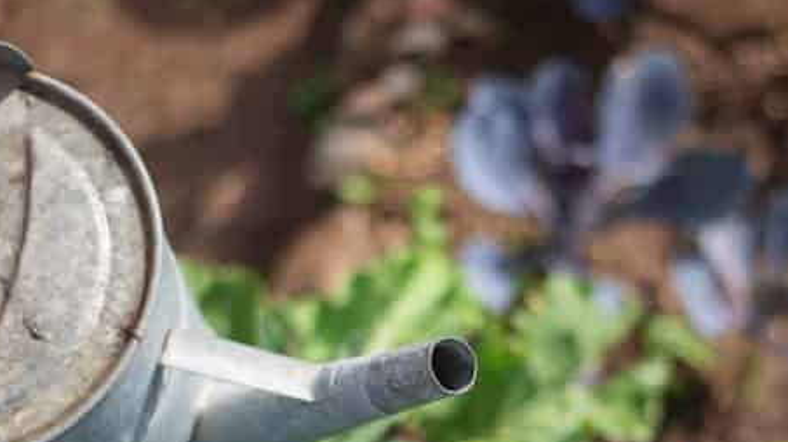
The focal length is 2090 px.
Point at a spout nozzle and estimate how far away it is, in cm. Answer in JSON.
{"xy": [418, 375], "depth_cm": 93.4}
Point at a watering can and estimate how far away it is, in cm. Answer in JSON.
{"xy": [30, 361], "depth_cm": 96.9}
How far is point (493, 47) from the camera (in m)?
1.816
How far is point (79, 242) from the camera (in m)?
0.999
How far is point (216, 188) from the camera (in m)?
1.771
